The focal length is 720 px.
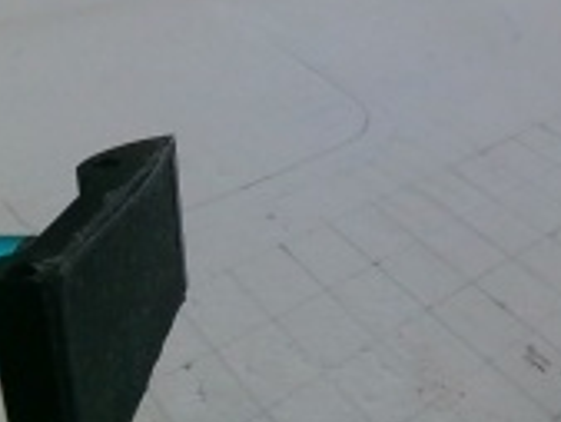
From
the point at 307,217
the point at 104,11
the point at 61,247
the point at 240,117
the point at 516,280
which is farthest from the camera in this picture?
the point at 104,11

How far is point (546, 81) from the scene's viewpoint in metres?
0.33

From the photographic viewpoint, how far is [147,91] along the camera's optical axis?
310 millimetres

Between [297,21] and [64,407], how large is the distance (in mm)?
322

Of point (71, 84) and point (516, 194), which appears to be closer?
point (516, 194)

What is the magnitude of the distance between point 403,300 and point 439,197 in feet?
0.18

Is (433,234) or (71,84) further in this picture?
(71,84)

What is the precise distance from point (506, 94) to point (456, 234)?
10.8cm

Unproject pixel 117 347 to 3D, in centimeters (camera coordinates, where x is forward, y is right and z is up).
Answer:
(8.3, -1.7, -1.5)

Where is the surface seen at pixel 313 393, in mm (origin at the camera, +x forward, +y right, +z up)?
(192, 9, -47)

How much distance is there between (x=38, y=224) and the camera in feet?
0.79

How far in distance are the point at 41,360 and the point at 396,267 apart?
16.9 centimetres

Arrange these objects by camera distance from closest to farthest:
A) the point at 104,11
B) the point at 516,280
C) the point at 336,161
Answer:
1. the point at 516,280
2. the point at 336,161
3. the point at 104,11

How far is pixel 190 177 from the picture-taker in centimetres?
26.3

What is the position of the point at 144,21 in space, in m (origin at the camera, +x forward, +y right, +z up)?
(0.363, -0.067, 0.095)

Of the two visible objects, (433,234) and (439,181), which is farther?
(439,181)

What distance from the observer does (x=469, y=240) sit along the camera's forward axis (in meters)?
0.24

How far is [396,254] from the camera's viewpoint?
0.23 metres

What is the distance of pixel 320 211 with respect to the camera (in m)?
0.25

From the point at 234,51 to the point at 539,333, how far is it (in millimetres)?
199

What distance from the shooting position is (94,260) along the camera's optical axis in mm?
77

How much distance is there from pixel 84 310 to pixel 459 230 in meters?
0.19

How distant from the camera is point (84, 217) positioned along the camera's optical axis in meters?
0.08
